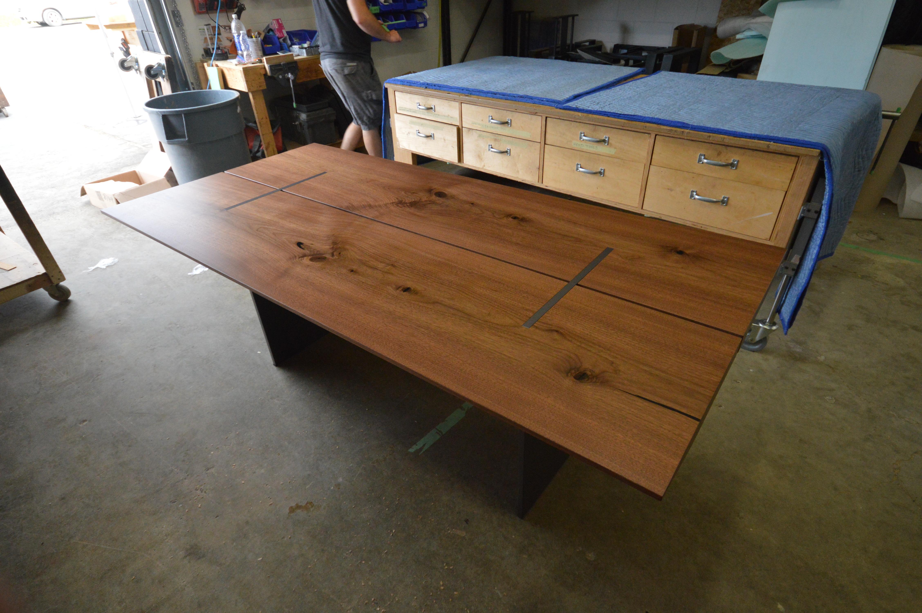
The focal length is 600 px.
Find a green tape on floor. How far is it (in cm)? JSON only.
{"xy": [441, 429], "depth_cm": 218.2}
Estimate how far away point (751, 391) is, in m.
2.28
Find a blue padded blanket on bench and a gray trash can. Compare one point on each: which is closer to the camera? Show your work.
Blue padded blanket on bench: at (766, 123), depth ~ 227.0 cm
Gray trash can: at (200, 131), depth ~ 341.8 cm
Depths: 227.0 < 341.8
Closer: blue padded blanket on bench
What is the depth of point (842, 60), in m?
2.88
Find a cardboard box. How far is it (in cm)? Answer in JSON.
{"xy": [139, 176], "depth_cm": 404.8}
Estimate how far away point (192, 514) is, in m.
1.92
